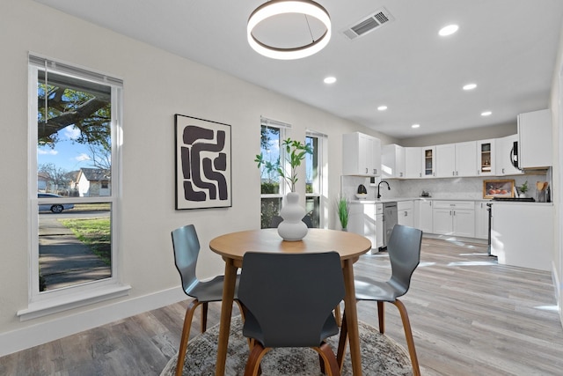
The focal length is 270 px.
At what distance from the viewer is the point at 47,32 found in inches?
82.7

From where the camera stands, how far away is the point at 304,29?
7.66 feet

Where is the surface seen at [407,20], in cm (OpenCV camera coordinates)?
(104, -138, 226)

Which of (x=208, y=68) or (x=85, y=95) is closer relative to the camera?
(x=85, y=95)

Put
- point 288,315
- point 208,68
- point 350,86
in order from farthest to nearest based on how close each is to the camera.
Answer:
1. point 350,86
2. point 208,68
3. point 288,315

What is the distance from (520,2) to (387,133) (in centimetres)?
477

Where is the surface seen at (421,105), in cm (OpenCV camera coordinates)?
(231, -136, 452)

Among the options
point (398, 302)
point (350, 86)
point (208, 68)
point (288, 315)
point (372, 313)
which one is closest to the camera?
point (288, 315)

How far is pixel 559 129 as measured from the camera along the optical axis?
260 centimetres

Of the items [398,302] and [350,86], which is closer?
[398,302]

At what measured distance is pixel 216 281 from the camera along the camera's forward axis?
6.48 feet

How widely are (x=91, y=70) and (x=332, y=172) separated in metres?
3.73

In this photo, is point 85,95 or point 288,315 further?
point 85,95

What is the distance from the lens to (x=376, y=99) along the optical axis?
4.23 m

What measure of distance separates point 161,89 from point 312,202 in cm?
292

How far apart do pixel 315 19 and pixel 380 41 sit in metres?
0.77

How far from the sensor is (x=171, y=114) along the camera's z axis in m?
2.81

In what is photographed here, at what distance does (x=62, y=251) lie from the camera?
2.25m

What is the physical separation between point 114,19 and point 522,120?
17.3 ft

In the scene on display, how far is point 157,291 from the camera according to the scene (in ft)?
8.87

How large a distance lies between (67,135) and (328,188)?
12.2ft

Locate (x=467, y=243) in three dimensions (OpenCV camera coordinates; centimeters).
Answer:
(389, 116, 574)

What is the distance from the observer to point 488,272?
3.75 m
